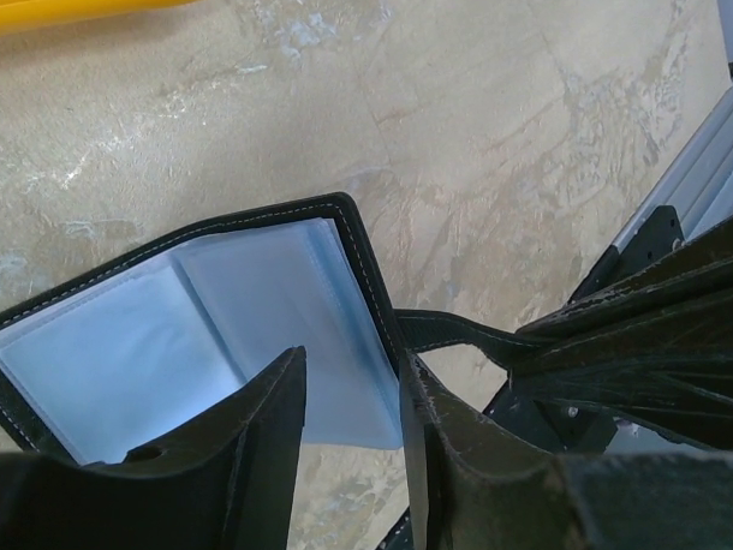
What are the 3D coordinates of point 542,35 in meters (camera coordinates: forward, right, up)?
(0.281, 0.107, 0.145)

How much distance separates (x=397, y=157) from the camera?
0.764 ft

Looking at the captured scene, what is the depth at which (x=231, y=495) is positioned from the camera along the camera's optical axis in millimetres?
68

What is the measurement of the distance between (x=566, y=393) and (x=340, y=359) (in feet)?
0.23

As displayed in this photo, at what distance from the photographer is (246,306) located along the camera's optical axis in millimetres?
168

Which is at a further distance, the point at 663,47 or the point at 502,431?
the point at 663,47

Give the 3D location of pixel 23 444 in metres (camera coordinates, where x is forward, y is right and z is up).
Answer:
(0.156, -0.115, -0.057)

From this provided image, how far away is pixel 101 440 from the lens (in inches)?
6.44

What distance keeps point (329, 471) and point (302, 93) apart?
17.8cm

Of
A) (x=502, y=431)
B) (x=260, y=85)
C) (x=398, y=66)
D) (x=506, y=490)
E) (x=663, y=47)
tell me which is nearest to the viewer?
(x=506, y=490)

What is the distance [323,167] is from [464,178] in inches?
3.41

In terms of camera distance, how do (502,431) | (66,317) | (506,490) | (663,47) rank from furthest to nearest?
(663,47), (66,317), (502,431), (506,490)

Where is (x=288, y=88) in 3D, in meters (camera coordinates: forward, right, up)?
(0.200, -0.033, 0.079)

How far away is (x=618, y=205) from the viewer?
344 mm

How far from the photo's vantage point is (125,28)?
0.17 metres

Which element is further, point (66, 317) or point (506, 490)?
point (66, 317)

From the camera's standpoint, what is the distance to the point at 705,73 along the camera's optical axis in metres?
0.40

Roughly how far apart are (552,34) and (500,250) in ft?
0.45

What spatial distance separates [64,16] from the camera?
0.13 m

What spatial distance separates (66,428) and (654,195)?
0.41 meters

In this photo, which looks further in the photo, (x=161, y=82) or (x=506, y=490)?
(x=161, y=82)

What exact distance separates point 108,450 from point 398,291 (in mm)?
142

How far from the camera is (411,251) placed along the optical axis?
0.799 ft
